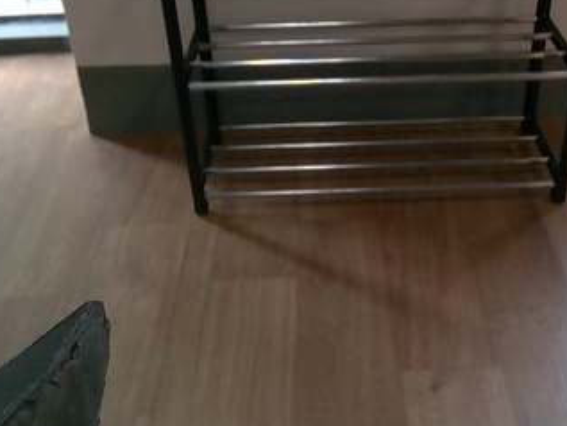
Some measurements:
Query: If I'm looking through this camera, how far away is pixel [321, 383]?
Result: 28.8 inches.
Query: If I'm looking through this camera, how far away is pixel [349, 169]?
Result: 41.0 inches.
Query: If I'm looking through this camera, how far away is pixel [523, 120]?
Result: 44.8 inches.
